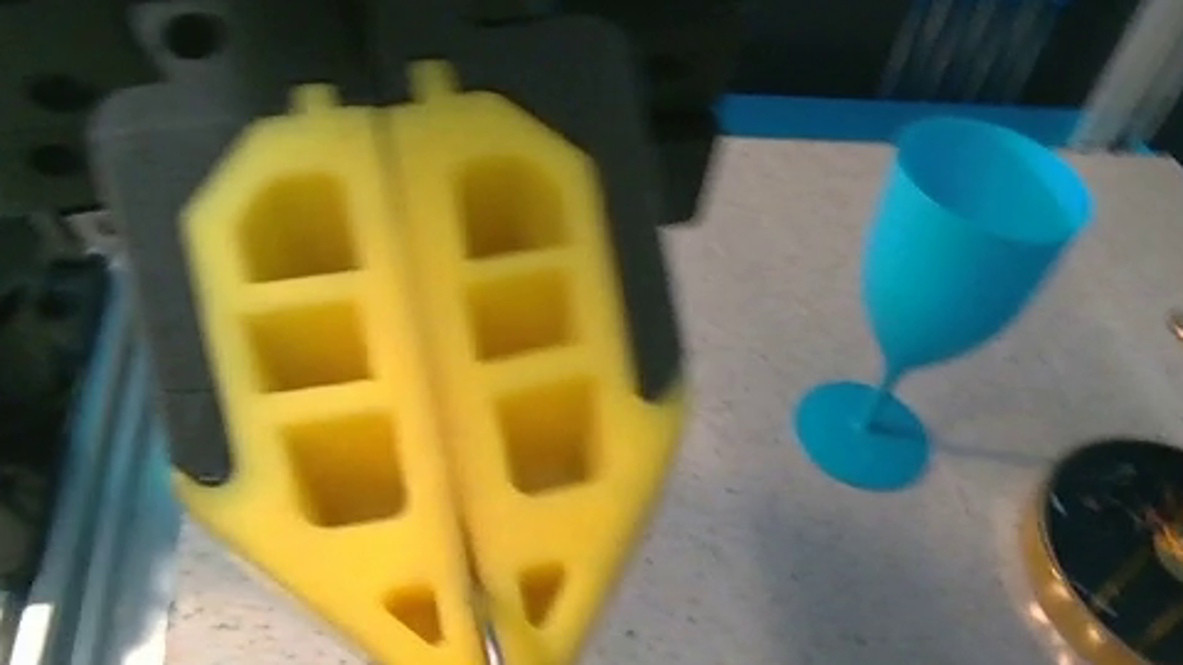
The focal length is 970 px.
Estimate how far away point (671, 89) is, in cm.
13.9
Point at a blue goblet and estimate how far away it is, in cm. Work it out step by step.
Pixel: (994, 195)
Edges: (811, 456), (1020, 137)
Size in the image = √((1020 − 811)² + (456 − 137)²) = 381 px
Physical size ≈ 18.3 cm
Depth = focal length × physical size / size in the image = 970 × 18.3 / 381 = 46.6 cm
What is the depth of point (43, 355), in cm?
41.8
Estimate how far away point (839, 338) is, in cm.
56.9
